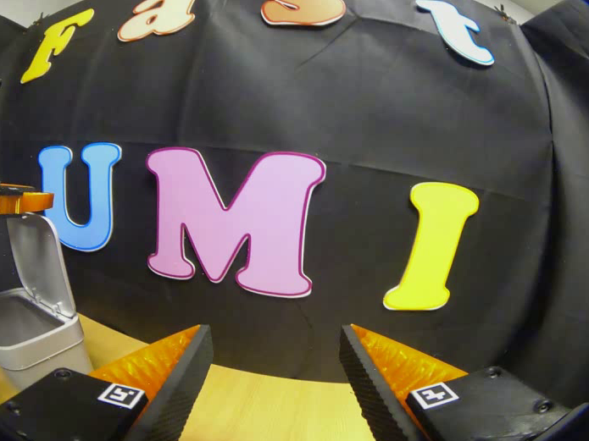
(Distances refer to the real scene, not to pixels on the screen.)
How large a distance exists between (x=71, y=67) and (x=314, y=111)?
2.459ft

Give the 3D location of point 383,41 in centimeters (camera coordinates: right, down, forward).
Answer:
(22.2, -47.1, 48.1)

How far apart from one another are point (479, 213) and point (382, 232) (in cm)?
24.8

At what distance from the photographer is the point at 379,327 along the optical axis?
57.4 centimetres

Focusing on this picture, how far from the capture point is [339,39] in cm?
48.6

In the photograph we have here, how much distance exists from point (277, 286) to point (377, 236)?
0.776 ft

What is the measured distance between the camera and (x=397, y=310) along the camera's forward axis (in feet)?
1.842

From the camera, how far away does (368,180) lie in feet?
1.665

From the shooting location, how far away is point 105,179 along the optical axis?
528 millimetres

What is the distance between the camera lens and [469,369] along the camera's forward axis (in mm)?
610

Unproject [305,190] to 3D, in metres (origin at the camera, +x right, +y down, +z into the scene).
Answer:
(0.021, -0.064, 0.512)

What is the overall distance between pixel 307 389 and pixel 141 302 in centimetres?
52.7

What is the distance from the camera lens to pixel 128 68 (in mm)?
488

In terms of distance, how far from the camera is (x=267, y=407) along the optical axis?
0.521 m

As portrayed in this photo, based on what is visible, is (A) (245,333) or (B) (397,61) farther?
(A) (245,333)

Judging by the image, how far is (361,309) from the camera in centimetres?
56.3

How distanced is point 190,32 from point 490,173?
0.816 meters

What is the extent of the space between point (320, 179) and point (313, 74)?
0.262 m

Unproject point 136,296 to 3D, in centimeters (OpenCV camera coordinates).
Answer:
(-41.1, 23.2, 60.0)
